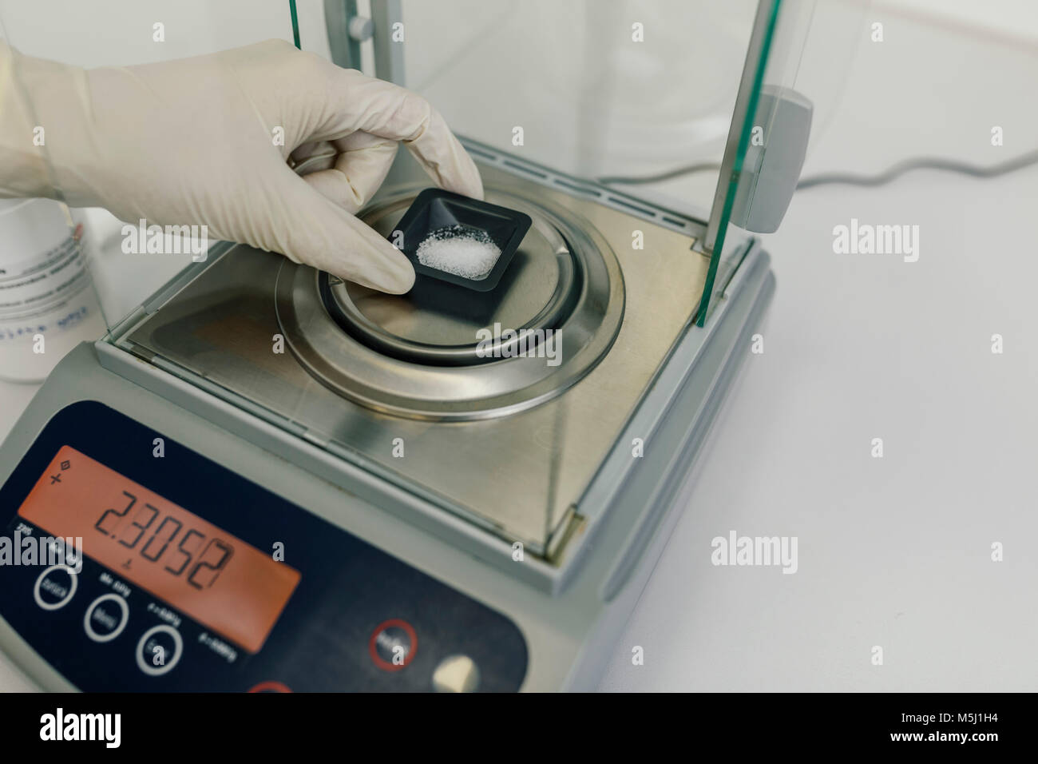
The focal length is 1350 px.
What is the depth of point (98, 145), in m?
0.491
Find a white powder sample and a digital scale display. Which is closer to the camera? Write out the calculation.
White powder sample: pixel (460, 252), depth ≈ 53.3 cm
Digital scale display: pixel (163, 548), depth ≈ 46.8 cm
Compare the depths: 46.8 < 53.3
Closer to the camera: digital scale display
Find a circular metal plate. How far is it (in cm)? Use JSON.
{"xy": [463, 324], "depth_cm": 50.8}
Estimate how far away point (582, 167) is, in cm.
60.3
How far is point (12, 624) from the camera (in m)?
0.467
